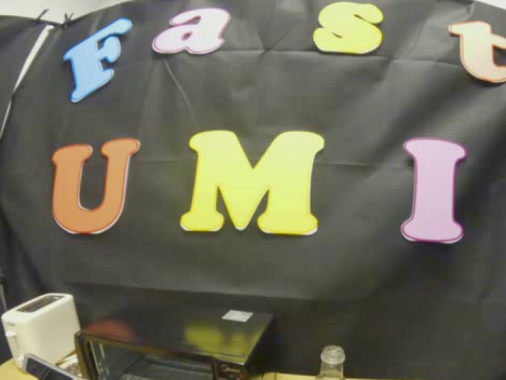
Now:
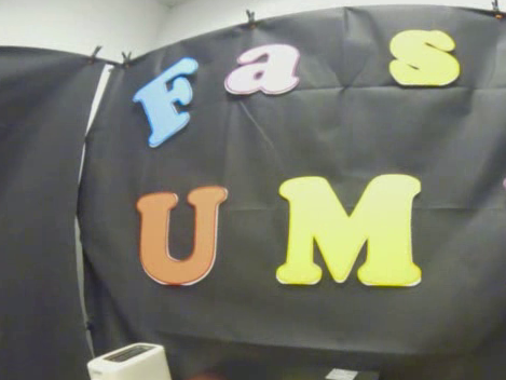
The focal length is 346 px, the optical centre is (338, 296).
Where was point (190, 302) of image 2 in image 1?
[97, 250]
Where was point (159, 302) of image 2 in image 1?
[67, 251]
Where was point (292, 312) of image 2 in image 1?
[194, 258]
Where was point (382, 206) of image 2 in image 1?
[285, 160]
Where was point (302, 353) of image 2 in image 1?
[201, 296]
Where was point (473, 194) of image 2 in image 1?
[373, 154]
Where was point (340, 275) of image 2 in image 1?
[241, 223]
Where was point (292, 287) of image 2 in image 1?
[195, 234]
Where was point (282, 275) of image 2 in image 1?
[185, 223]
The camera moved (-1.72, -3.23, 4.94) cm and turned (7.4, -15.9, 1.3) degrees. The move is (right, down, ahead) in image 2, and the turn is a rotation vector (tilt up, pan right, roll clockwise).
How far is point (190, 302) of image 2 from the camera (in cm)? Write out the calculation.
Same point in image 1: (97, 250)
Lens distortion: too large to triangulate
Depth ≈ 90.9 cm
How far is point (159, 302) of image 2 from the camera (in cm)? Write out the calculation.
Same point in image 1: (67, 251)
Lens distortion: too large to triangulate
Depth ≈ 93.4 cm
